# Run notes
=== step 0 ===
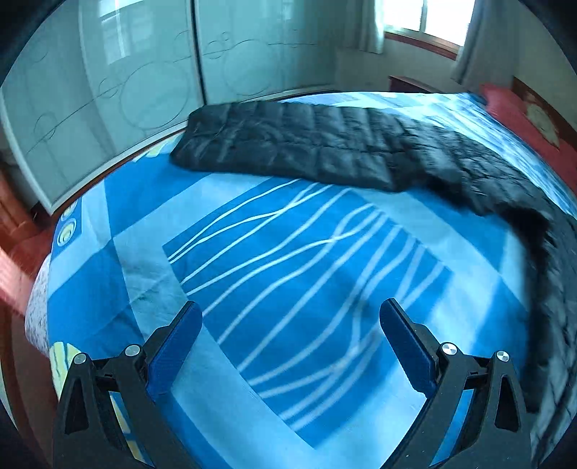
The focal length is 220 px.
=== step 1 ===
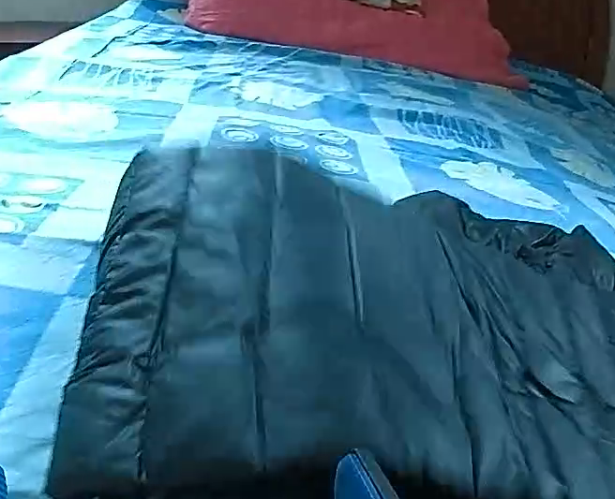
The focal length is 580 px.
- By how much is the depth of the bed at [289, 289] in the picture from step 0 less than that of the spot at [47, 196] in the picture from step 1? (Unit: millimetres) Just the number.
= 271
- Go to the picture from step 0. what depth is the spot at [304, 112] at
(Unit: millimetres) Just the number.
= 225
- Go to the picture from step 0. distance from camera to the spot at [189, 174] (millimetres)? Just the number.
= 185
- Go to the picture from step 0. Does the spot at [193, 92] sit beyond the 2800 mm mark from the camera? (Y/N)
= N
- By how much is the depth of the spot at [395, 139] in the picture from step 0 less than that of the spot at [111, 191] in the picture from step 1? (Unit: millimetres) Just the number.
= 227
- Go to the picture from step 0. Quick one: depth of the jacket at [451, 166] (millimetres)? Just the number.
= 150
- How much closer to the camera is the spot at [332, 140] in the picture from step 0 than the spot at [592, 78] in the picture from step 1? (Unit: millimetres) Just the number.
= 1445
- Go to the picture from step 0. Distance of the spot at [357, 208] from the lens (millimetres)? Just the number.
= 159
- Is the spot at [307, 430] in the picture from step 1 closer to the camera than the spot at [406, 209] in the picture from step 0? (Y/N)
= N
